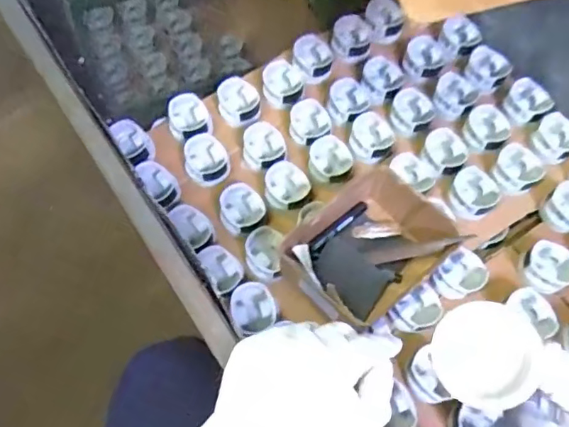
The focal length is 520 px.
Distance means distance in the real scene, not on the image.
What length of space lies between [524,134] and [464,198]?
7.00 inches

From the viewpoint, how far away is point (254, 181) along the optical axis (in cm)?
89.2

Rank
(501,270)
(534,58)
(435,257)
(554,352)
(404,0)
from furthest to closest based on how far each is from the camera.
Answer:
(534,58) → (501,270) → (435,257) → (404,0) → (554,352)

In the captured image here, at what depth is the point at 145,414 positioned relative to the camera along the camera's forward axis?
1.560 ft

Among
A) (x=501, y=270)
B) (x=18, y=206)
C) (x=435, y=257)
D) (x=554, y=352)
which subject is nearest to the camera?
(x=554, y=352)

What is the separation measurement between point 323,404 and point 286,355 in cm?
3.8

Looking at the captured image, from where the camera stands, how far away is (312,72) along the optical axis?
94.2 centimetres

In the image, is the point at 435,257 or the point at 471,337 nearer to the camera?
the point at 471,337

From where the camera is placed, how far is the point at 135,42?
129.1 centimetres

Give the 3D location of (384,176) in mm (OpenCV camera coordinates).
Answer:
(147, -54, 756)

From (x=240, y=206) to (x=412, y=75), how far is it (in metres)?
0.406

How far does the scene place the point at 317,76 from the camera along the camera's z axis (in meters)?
0.941

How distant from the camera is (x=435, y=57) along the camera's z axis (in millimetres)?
961

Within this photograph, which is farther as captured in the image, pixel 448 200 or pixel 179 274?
pixel 448 200

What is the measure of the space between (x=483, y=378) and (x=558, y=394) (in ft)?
0.174

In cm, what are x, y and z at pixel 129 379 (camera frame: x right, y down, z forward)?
(-14.0, 14.9, 46.5)

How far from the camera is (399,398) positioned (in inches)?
27.81

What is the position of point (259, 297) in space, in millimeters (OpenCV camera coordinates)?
(-38, 127, 777)

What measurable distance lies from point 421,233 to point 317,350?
1.563 ft

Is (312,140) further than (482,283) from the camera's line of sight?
Yes

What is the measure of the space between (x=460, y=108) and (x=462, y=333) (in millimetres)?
623

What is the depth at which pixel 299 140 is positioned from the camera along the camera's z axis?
90.6 centimetres

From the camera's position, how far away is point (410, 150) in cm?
91.7
